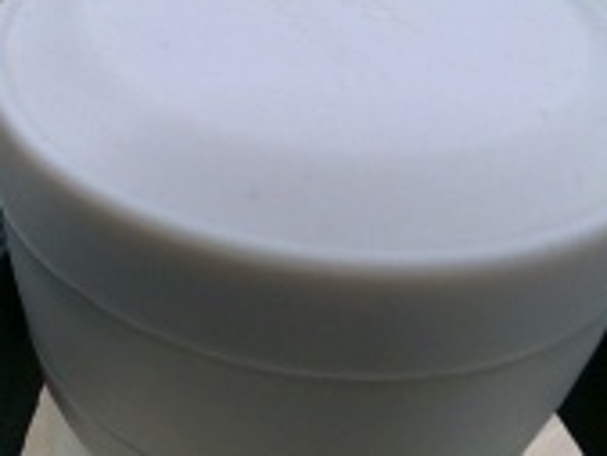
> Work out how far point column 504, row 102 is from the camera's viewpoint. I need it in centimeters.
6.3 cm
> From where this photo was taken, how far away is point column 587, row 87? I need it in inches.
2.6 in
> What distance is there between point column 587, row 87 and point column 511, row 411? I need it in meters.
0.027 m
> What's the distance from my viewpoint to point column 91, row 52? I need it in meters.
0.062 m
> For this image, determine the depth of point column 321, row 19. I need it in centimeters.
6.9 cm
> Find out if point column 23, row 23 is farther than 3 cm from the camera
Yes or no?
yes
